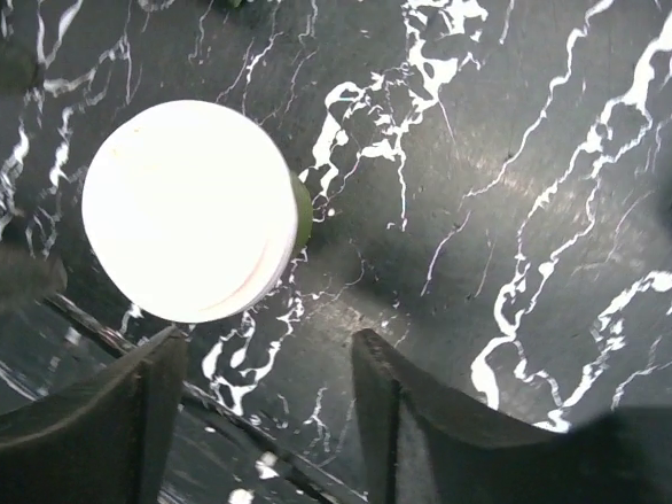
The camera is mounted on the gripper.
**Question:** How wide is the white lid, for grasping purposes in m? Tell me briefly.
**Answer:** Around 0.085m, I'd say.

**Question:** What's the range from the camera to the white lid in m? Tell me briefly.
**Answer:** It's 0.194m away.

